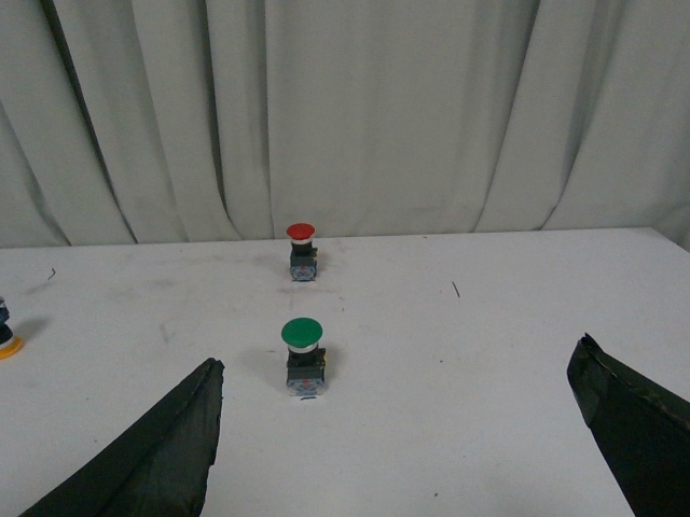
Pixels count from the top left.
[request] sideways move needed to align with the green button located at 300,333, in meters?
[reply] Left 0.051 meters.
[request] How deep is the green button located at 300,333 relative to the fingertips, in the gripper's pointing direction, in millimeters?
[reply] ~238 millimeters.
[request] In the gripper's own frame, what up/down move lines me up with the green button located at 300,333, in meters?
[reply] Down 0.187 meters.
